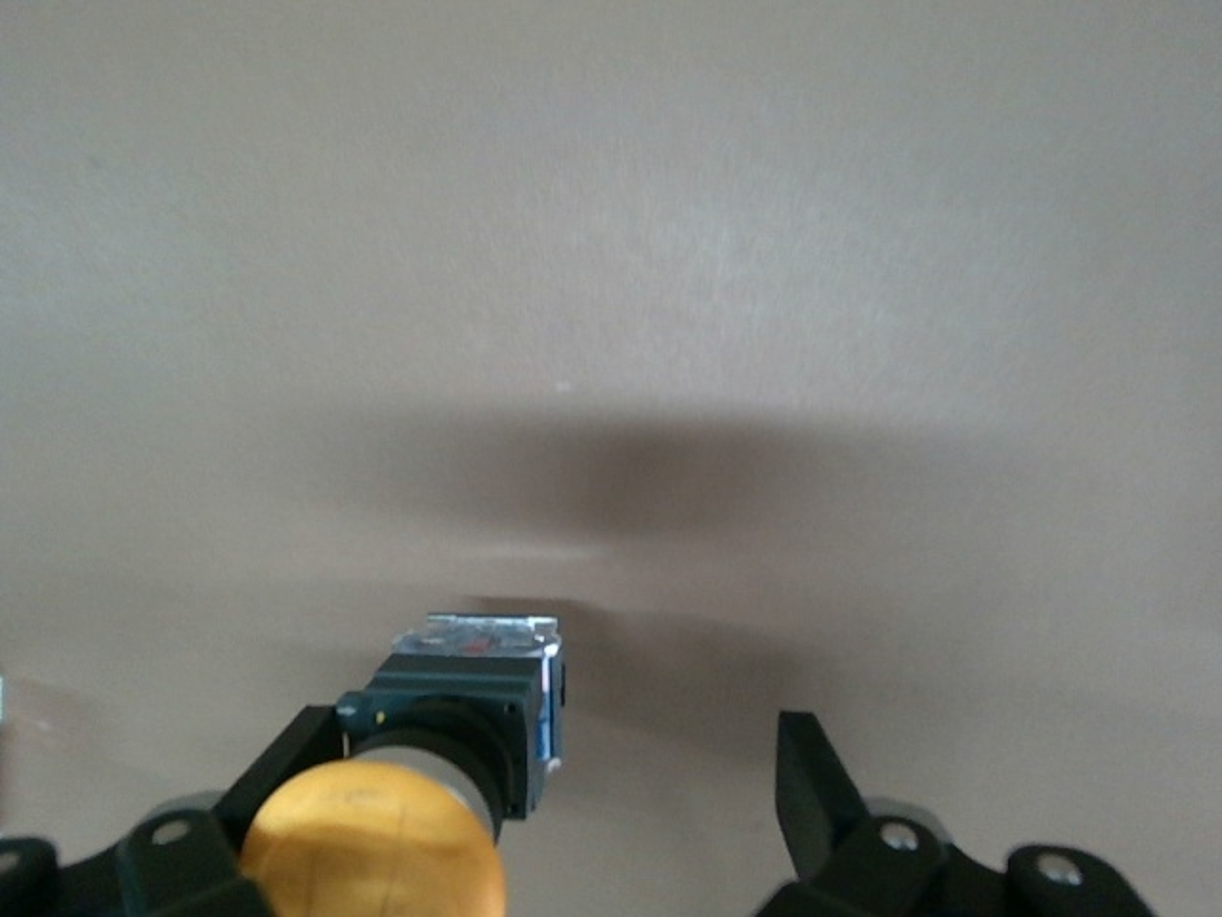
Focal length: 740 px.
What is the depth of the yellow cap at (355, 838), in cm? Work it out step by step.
Physical size: about 3.6 cm
Endpoints: (247, 838), (489, 838)
Size in the image = 489 - 247 = 242 px
Distance = focal length * physical size / size in the image = 740 * 3.6 / 242 = 11.0 cm
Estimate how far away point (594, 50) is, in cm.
18.3
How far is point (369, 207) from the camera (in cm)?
19.3
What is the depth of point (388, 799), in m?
0.108
